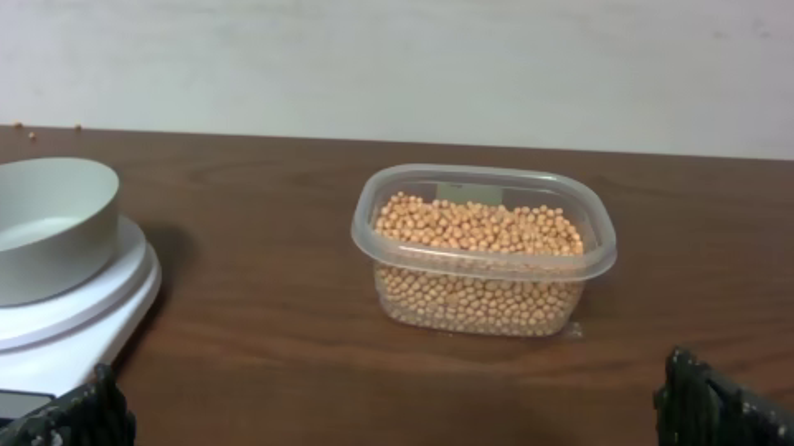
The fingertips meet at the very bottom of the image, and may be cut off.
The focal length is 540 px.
In this image, the bowl near <9, 232> sits on the gripper's left.
